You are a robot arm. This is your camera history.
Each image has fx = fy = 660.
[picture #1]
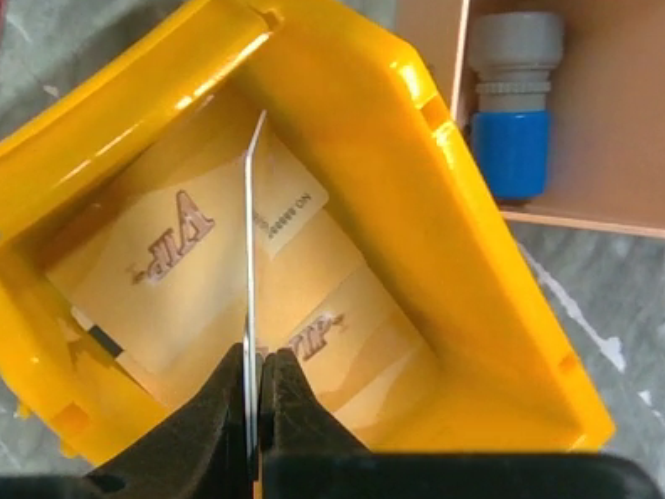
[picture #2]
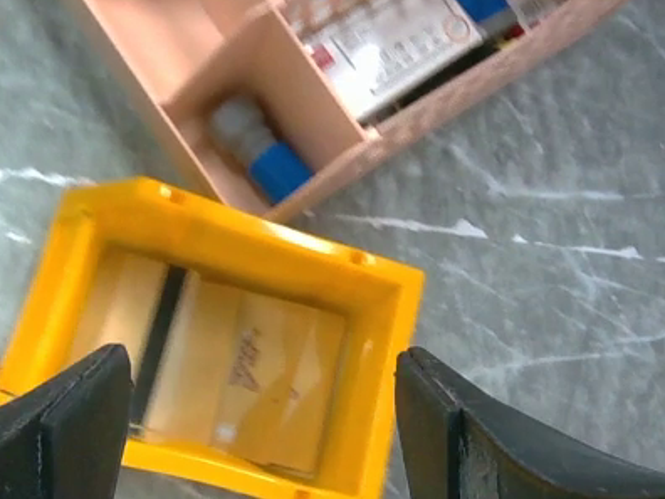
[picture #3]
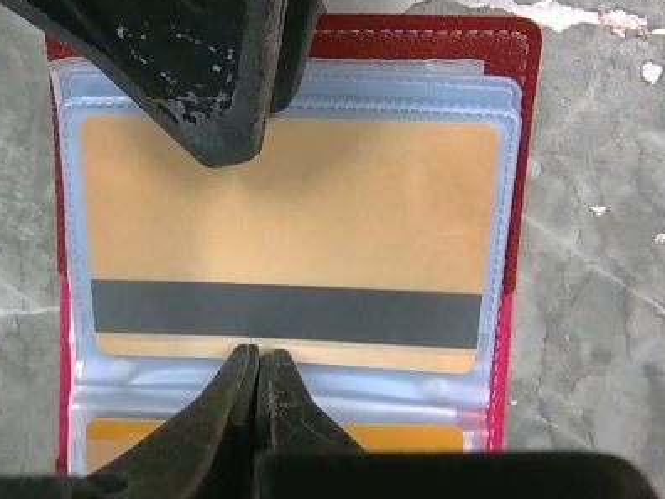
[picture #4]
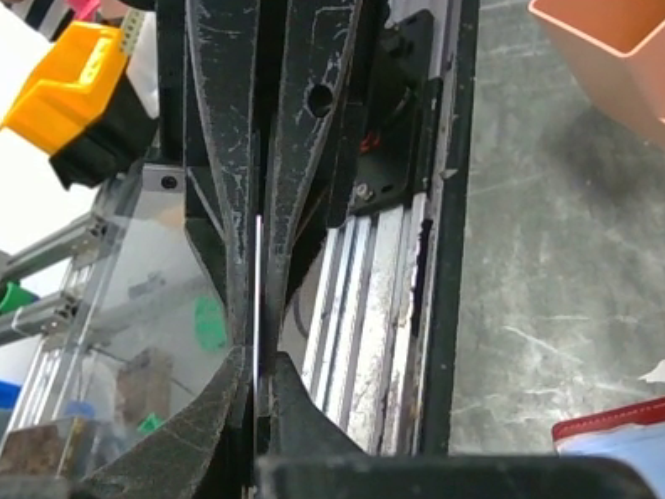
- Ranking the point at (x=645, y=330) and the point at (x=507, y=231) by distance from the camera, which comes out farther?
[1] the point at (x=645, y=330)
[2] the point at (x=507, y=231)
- [2] the point at (x=507, y=231)
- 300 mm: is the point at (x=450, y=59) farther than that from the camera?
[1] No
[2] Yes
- [2] Yes
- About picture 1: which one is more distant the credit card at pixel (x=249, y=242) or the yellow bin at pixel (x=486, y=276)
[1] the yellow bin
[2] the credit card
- [2] the credit card
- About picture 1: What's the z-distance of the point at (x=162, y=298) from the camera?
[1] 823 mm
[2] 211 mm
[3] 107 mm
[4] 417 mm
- [2] 211 mm
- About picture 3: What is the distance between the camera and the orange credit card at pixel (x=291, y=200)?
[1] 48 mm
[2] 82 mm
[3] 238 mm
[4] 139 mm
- [4] 139 mm
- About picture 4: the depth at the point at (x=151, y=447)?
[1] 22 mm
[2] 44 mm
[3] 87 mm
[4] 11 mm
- [3] 87 mm
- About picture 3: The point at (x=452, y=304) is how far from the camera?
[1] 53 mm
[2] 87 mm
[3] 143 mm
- [3] 143 mm
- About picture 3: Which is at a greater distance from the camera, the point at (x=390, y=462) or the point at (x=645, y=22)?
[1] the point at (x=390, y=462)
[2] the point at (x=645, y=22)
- [2] the point at (x=645, y=22)
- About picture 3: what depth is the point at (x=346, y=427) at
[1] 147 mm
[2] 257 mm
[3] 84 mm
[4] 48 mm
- [1] 147 mm
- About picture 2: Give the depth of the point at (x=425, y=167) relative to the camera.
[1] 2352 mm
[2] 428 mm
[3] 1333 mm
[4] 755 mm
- [2] 428 mm
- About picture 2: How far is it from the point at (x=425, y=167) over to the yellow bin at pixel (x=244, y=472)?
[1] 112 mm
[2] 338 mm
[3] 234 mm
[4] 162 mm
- [3] 234 mm
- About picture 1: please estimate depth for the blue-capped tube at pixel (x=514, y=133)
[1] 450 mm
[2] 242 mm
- [2] 242 mm
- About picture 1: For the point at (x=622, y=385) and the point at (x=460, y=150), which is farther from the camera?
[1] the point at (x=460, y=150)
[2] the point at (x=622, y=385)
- [2] the point at (x=622, y=385)
